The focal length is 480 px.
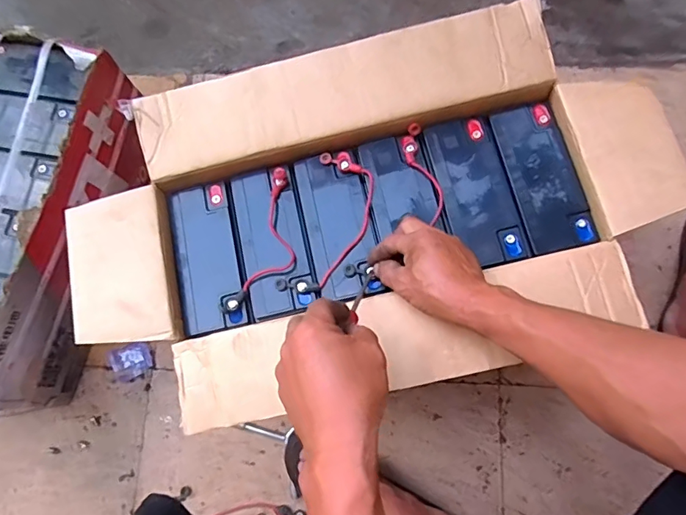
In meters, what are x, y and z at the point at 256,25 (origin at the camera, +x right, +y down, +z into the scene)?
(-0.152, -0.405, 0.832)

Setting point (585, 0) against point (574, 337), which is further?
point (585, 0)

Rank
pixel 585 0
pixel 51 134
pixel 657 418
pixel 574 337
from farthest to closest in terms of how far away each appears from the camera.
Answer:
pixel 585 0, pixel 51 134, pixel 574 337, pixel 657 418

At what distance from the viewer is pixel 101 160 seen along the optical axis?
64.2 centimetres

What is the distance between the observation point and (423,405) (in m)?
0.649

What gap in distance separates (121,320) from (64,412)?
1.013 feet

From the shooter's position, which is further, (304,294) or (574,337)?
(304,294)

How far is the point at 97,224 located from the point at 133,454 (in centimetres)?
35.3

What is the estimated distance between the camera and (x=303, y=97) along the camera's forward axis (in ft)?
1.724

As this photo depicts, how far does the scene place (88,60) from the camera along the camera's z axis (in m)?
0.599

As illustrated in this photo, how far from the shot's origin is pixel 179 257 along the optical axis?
551 millimetres

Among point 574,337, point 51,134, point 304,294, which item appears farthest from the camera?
point 51,134

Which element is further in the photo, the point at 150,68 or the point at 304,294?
the point at 150,68

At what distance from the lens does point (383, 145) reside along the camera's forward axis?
0.553m

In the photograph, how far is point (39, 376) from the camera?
24.13 inches

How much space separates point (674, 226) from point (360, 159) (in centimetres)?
45.7

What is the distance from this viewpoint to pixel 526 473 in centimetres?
61.5

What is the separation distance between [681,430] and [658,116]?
14.00 inches

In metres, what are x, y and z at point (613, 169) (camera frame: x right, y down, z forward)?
(0.277, -0.090, 0.487)

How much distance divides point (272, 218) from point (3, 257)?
33.4 cm

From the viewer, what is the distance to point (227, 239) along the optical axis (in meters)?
0.541

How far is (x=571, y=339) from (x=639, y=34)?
25.70 inches

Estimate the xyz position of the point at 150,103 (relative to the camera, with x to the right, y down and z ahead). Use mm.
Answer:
(-216, -173, 535)
